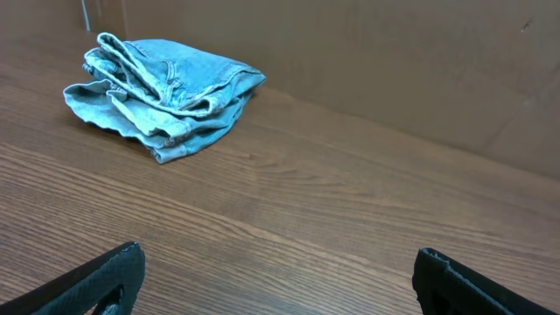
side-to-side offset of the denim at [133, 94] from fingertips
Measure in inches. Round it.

Left: 8 inches.

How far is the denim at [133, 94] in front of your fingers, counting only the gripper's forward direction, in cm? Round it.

30 centimeters.

